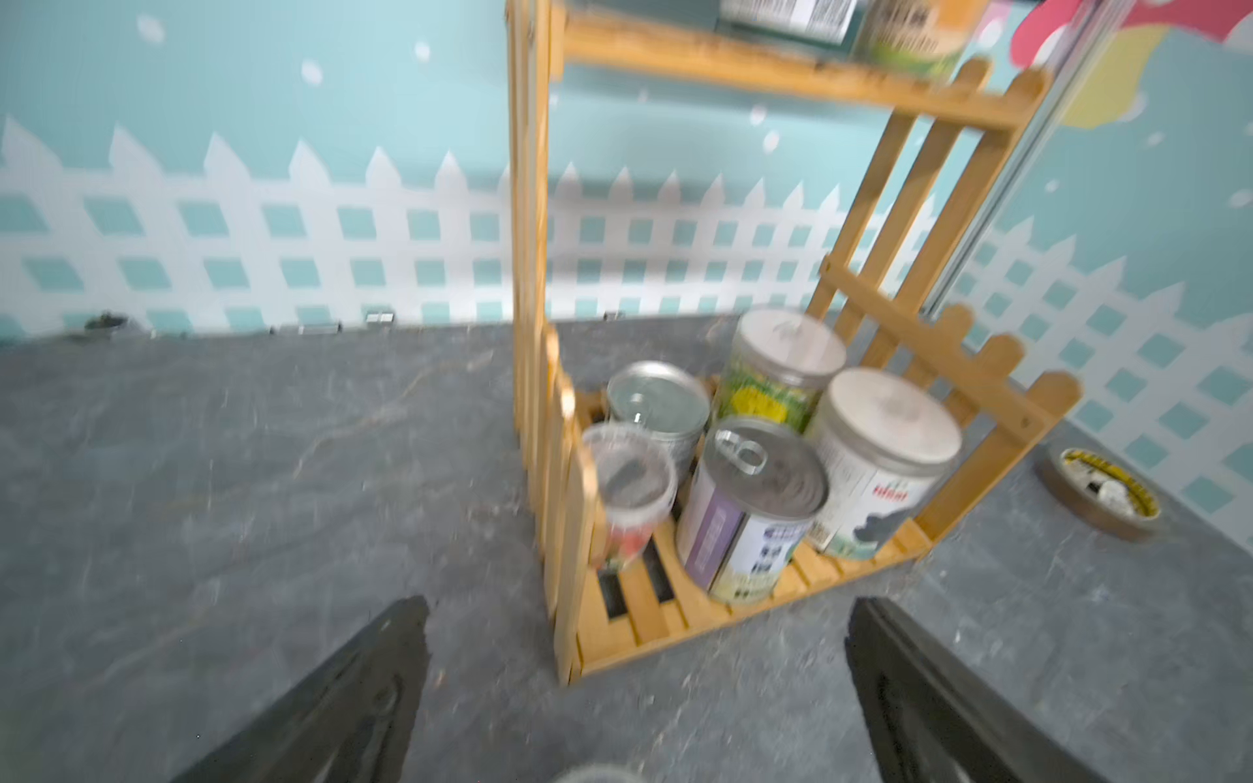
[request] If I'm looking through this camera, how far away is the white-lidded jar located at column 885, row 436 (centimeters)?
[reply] 26.2 centimeters.
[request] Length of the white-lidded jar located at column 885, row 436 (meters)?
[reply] 0.125 meters.
